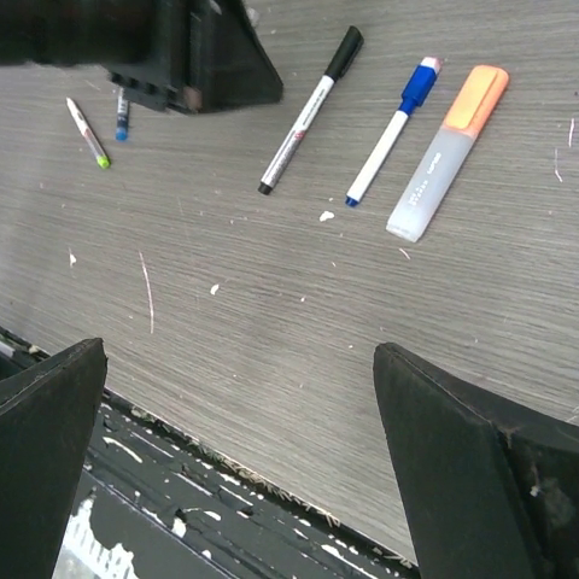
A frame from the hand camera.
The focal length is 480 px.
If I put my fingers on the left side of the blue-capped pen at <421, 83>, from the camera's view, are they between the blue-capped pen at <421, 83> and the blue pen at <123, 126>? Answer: Yes
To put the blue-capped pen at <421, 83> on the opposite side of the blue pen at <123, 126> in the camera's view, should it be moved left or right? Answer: Left
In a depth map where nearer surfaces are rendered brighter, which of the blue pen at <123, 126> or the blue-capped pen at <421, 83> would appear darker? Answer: The blue pen
